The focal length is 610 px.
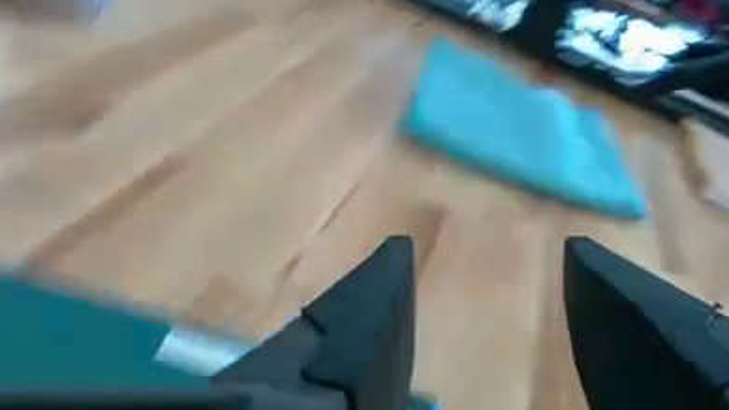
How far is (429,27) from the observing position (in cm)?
67.7

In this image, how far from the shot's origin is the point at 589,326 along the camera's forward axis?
0.289ft

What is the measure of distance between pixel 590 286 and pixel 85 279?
0.24m

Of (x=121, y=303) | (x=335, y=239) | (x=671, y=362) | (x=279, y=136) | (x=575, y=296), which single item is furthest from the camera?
(x=279, y=136)

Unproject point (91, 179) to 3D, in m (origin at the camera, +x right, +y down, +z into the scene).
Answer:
(-0.136, -0.013, 0.324)

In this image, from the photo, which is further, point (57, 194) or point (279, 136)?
point (279, 136)

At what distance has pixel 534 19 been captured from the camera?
722mm

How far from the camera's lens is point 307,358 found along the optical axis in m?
0.07

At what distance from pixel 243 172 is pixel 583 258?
299 mm

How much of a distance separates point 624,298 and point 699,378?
0.02 meters

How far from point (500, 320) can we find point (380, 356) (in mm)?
270

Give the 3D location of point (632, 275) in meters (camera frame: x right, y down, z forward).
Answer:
(0.038, 0.010, 0.083)

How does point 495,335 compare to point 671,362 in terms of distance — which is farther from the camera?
point 495,335

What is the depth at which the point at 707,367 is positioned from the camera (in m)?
0.06

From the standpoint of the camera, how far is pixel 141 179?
335mm

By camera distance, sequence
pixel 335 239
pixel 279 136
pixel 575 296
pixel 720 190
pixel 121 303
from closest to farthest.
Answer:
pixel 575 296 < pixel 121 303 < pixel 335 239 < pixel 279 136 < pixel 720 190

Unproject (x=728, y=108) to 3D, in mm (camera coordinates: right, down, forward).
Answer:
(478, -126, 740)

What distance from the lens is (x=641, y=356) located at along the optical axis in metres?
0.07

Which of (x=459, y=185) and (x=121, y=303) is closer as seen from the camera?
(x=121, y=303)

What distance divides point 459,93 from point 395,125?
0.256 ft

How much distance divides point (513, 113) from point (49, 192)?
35.2 cm

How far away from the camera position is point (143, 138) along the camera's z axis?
36.5cm

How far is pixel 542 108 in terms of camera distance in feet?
1.79
